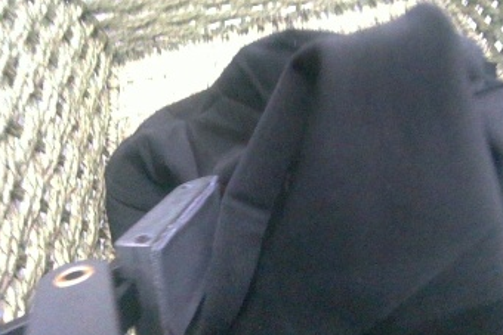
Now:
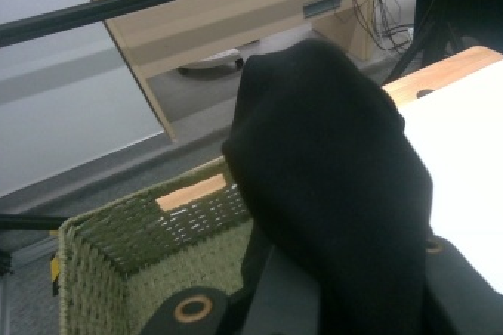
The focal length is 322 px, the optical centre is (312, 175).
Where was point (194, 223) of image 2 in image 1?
out of view
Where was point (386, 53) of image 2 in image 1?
out of view
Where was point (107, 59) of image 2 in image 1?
out of view
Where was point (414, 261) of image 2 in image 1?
on the gripper
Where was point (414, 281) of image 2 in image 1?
on the gripper
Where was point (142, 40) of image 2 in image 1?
out of view
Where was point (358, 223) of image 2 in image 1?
moved
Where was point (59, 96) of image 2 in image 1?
out of view
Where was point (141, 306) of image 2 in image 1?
[135, 111]
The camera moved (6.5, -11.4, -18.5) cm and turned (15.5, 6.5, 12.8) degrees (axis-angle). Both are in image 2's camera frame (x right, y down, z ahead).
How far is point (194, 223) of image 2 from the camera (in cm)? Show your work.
In image 1: out of view, so can't triangulate
Depth ≈ 41.4 cm
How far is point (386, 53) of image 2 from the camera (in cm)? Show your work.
In image 1: out of view, so can't triangulate
Depth ≈ 189.7 cm
